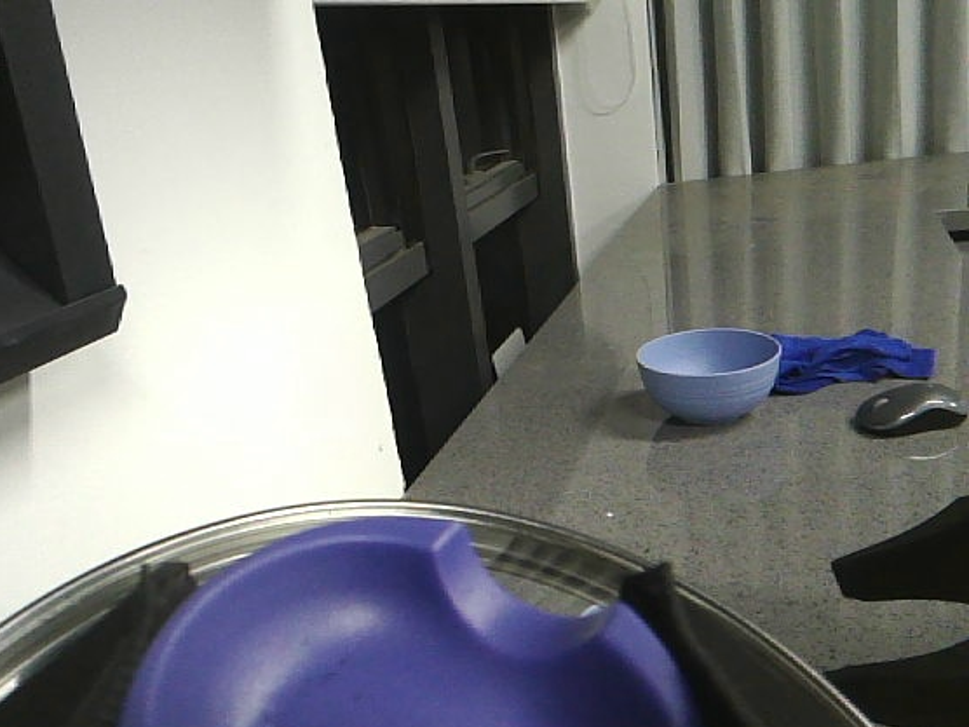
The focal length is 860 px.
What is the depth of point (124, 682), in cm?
8.7
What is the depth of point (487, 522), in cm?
21.5
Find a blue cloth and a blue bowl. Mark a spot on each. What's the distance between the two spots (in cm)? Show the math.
Blue cloth: pixel (867, 356), depth ≈ 97.4 cm
Blue bowl: pixel (351, 684), depth ≈ 9.2 cm
Difference across the image ≈ 52.1 cm
Depth difference = 97.4 − 9.2 = 88.2 cm
Distance = √(difference across the image² + depth difference²) = √(52.1² + 88.2²) = 102.4 cm
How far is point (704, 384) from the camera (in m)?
0.880
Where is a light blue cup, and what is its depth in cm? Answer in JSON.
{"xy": [731, 379], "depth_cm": 86.9}
